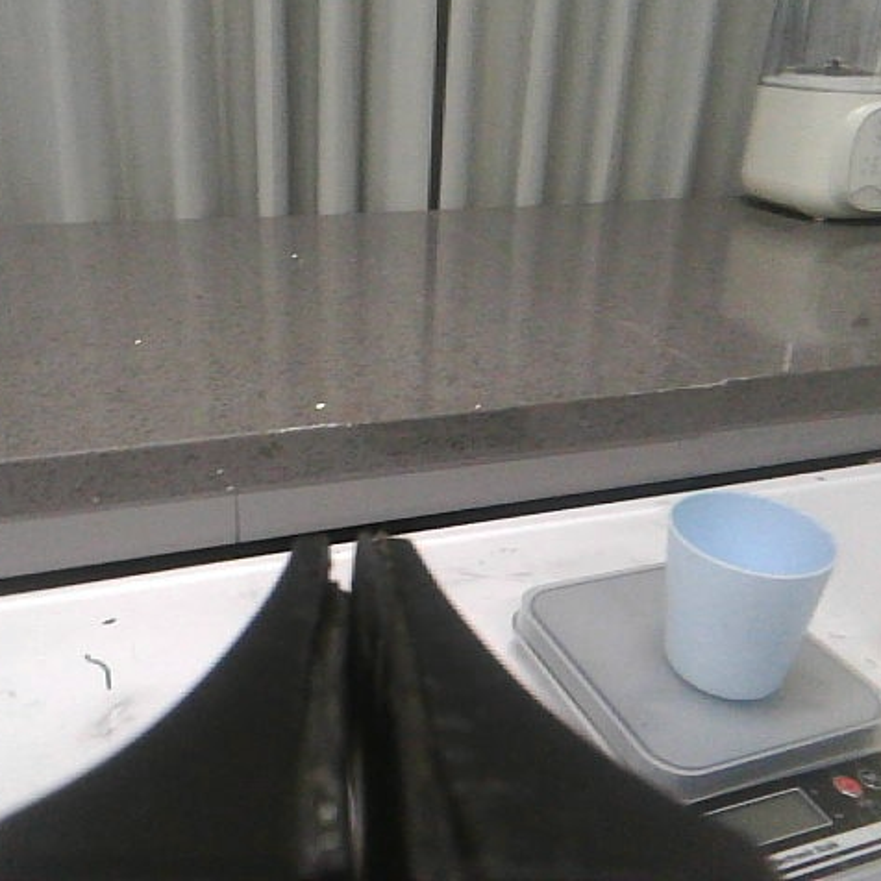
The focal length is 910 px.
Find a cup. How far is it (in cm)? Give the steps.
Location: (737, 620)
Endpoints: (702, 689), (766, 497)
Size in the image = √((766 − 702)² + (689 − 497)²) = 202 px
Actual size ≈ 10.1 cm
Depth = focal length × actual size / size in the image = 910 × 10.1 / 202 = 45.5 cm
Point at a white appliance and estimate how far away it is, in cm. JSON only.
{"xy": [848, 132], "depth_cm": 114.4}
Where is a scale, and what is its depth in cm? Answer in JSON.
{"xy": [804, 769], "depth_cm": 43.2}
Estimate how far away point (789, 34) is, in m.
1.297
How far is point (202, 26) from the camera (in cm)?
109.8
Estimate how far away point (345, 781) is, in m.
0.077
